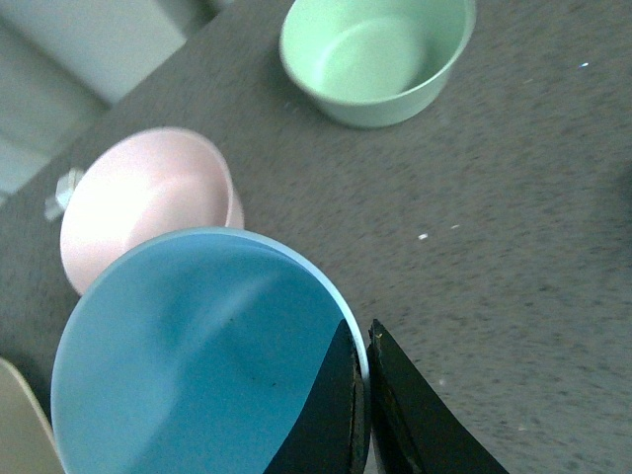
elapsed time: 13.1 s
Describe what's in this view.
A dark gripper is at the rim of a blue cup or bowl, with a pink one and a green one nearby on a dark speckled surface.
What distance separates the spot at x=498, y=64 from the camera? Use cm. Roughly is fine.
27 centimetres
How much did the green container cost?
Can't tell its price from a photo.
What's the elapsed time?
13.1 s
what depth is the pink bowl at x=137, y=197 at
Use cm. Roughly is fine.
28 centimetres
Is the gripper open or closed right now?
Looks closed on the blue rim
